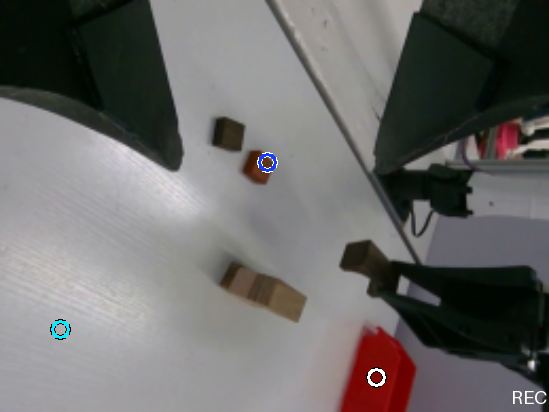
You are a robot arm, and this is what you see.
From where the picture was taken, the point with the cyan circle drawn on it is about 25.9 centimetres away.
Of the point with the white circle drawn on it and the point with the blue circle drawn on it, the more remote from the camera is the point with the white circle drawn on it.
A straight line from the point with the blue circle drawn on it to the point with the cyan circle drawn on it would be 26.0 centimetres long.
